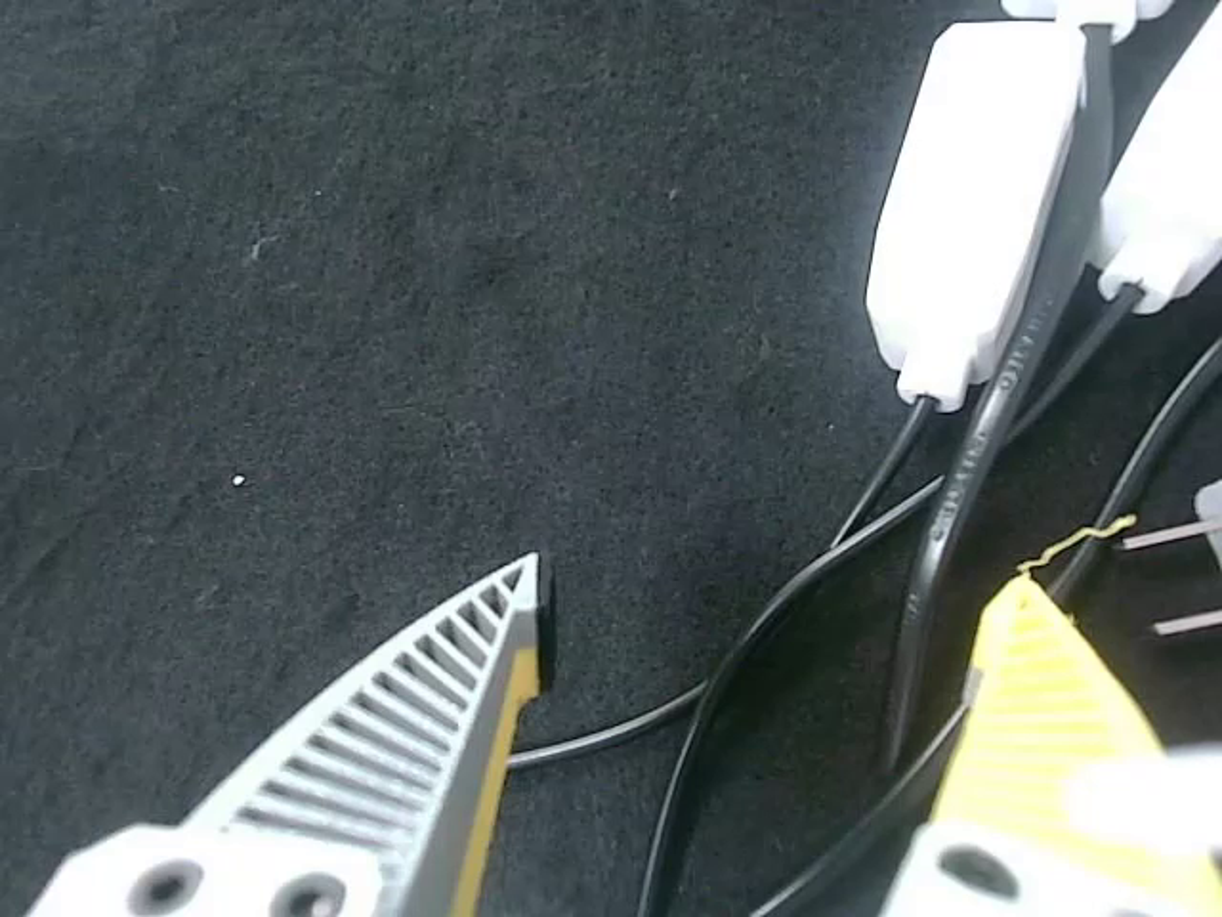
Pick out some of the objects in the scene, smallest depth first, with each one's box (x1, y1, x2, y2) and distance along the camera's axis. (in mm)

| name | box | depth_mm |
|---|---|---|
| white power adapter | [1092, 8, 1222, 313] | 126 |
| white power adapter | [867, 21, 1085, 411] | 127 |
| black cable | [638, 25, 1111, 917] | 130 |
| black cable | [884, 25, 1113, 772] | 130 |
| black cable | [752, 336, 1222, 917] | 137 |
| black cable | [831, 395, 938, 546] | 141 |

